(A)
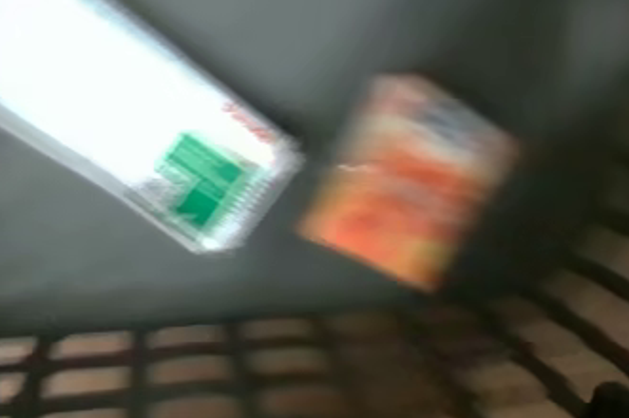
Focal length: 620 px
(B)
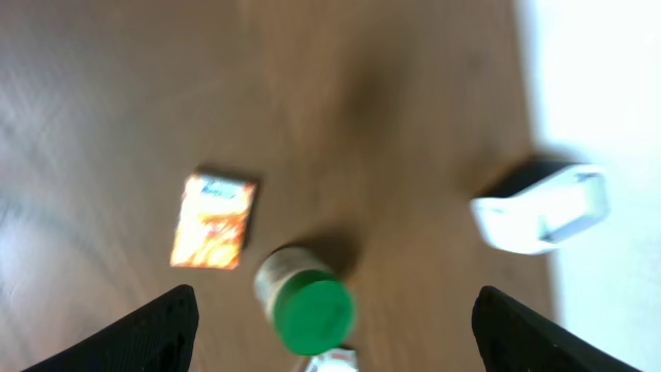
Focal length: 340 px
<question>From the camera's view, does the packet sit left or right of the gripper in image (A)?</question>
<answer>Right</answer>
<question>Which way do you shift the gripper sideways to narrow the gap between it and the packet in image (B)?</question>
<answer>Left</answer>
